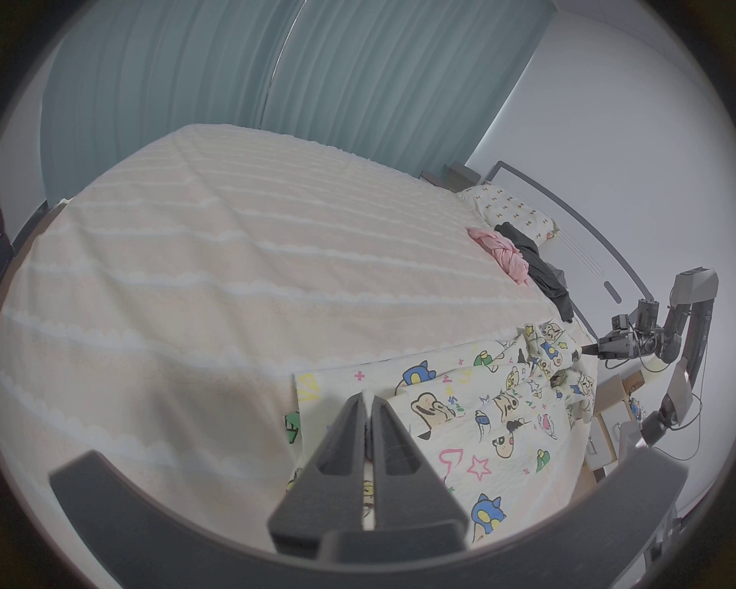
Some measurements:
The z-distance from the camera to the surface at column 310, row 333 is 0.173 meters.
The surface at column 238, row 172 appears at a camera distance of 0.332 meters.
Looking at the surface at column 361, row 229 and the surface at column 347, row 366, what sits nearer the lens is the surface at column 347, row 366.
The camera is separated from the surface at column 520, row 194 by 1.133 meters.
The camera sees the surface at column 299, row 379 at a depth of 0.133 meters.
